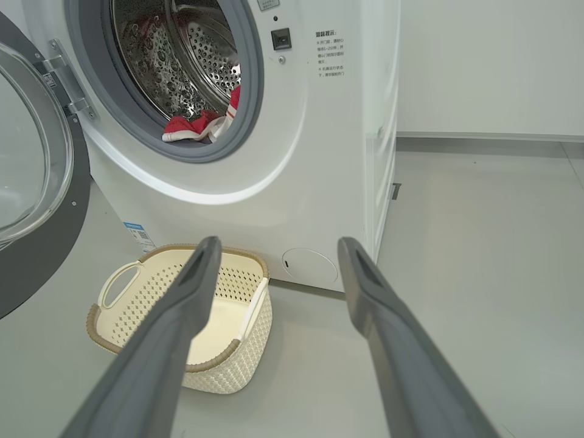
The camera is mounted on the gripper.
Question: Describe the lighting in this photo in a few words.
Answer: Bright, fairly even indoor lighting.

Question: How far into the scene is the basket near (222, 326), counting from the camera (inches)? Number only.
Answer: 23.9

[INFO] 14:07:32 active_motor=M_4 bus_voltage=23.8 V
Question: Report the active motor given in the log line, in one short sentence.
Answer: The active motor is M_4.

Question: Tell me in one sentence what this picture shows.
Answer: A gripper points toward an open white front-loading washing machine with red and white fabric inside and a cream laundry basket on the floor in front of it.

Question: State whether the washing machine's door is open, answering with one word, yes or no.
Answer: Yes

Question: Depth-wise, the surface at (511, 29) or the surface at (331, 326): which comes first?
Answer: surface at (331, 326)

